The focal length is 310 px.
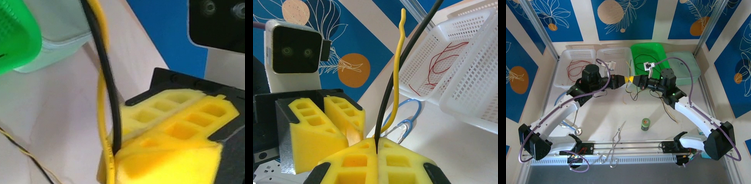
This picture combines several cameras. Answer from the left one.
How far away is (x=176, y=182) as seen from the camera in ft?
0.341

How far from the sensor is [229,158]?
0.112 metres

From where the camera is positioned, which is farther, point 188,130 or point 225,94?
point 225,94

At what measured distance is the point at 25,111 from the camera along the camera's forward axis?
0.504m

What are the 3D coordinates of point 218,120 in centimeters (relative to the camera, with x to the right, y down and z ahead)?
(3.8, 1.1, 12.0)

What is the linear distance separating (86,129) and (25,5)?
0.255m

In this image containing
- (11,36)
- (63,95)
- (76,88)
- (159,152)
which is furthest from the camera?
(76,88)

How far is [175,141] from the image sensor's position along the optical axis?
10.8 centimetres

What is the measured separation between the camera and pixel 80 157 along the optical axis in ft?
1.797

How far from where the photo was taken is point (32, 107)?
520mm

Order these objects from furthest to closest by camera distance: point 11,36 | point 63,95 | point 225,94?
point 63,95 → point 11,36 → point 225,94

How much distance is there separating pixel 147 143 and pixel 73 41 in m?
0.465

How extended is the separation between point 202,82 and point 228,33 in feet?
0.095

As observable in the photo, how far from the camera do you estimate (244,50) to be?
0.488 feet

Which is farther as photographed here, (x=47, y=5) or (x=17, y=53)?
(x=47, y=5)

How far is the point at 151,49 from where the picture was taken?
2.402ft

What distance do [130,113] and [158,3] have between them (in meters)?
0.612

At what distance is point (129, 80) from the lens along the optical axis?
77.9cm

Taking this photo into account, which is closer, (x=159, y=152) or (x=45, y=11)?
(x=159, y=152)

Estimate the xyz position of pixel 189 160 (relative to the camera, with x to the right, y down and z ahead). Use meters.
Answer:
(0.023, 0.023, 0.103)

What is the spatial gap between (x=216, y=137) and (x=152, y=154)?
0.025 m

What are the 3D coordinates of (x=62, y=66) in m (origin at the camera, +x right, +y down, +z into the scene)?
(-0.125, -0.052, 0.633)

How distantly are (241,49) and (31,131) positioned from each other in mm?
410
